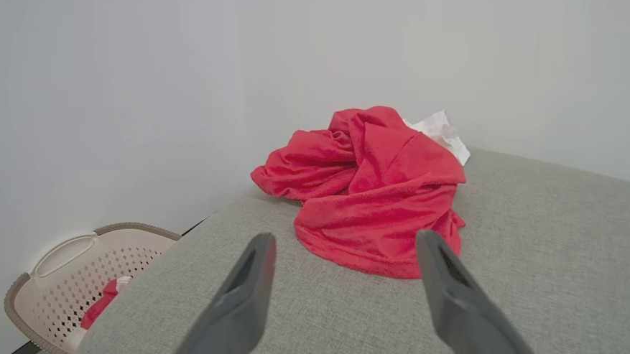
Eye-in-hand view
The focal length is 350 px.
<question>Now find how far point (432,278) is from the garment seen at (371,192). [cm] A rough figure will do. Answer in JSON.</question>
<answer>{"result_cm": 22}</answer>
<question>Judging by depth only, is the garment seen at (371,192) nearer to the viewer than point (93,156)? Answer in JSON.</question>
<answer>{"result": true}</answer>
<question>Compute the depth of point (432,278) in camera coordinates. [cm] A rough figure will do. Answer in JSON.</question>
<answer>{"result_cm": 9}</answer>
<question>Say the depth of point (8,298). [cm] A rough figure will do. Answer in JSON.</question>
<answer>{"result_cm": 60}</answer>
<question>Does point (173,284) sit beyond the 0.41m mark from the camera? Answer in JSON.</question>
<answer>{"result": false}</answer>
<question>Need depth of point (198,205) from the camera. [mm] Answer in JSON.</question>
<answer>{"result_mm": 958}</answer>
